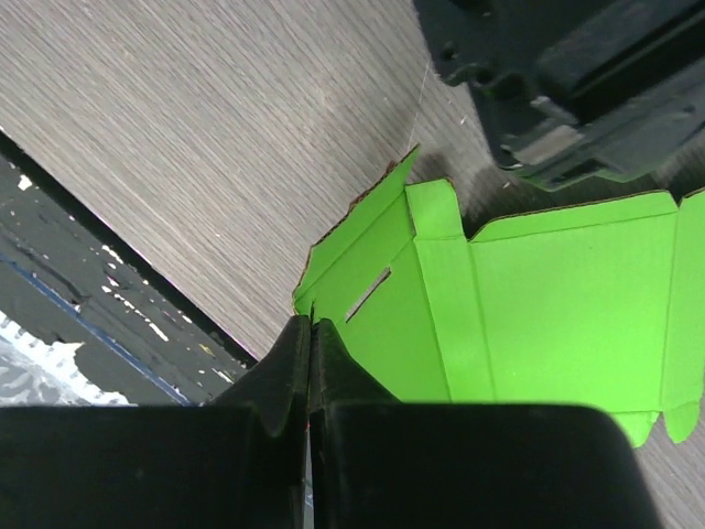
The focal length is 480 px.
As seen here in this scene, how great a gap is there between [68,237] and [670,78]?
0.276 m

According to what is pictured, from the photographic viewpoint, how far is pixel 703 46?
69mm

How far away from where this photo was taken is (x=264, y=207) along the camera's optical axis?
0.232 meters

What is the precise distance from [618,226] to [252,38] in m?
0.170

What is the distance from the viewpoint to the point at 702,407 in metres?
0.260

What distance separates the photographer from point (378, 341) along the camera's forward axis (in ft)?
0.631

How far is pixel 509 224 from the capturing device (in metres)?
0.214

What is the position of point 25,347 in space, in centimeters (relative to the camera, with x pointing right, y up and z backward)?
(-22.3, -5.7, -30.6)

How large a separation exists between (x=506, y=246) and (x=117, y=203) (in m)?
0.195

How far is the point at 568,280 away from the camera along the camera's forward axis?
0.220 meters

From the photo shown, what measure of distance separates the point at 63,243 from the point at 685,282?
31.0 centimetres

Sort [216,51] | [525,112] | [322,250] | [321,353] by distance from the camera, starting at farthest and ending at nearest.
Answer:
[216,51], [322,250], [321,353], [525,112]

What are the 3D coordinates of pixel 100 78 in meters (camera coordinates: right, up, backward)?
(-0.114, 0.084, -0.208)

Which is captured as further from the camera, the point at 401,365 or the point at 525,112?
the point at 401,365

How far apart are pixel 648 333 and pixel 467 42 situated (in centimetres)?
19.6

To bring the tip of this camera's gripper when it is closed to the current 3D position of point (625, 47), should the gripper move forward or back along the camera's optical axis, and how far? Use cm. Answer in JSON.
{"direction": "back", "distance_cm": 8.0}

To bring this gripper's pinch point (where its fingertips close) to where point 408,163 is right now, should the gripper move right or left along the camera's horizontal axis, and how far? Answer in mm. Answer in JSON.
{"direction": "right", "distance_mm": 37}

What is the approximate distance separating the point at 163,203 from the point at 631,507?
241 mm

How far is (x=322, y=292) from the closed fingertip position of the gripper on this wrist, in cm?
1.3

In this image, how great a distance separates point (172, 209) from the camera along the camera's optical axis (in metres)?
0.239

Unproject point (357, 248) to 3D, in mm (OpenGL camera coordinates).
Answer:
(2, 6, -177)

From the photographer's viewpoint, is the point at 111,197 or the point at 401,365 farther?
the point at 111,197

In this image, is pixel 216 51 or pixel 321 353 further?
pixel 216 51

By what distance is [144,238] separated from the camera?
0.823 ft

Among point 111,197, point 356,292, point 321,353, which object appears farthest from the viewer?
point 111,197

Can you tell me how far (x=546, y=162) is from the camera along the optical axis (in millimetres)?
87

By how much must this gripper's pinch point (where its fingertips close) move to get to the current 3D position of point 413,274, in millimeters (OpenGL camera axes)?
(42, 15, -73)
